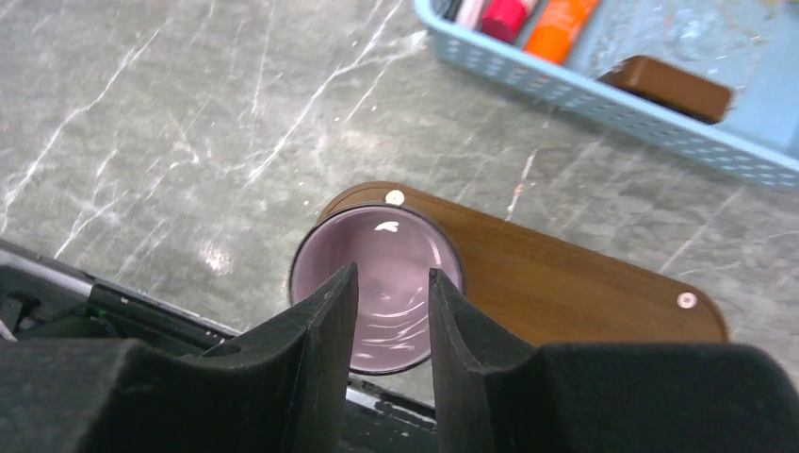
Operator: How far off are the gripper fingertips from the orange toothpaste in cm?
Robot: 20.8 cm.
Operator: How far in front of the end effector tip, along its axis, is the light-blue basket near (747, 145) in cm?
Robot: 9.5 cm from the fingertips.
Operator: In the photo, does the light-blue basket appear to the left of the hand?
Robot: No.
Operator: fingertips to the red cap, forward component along the tool axis only in cm?
Robot: About 20.0 cm.
Operator: Do I correct left or right to get aligned with the red cap?
Robot: right
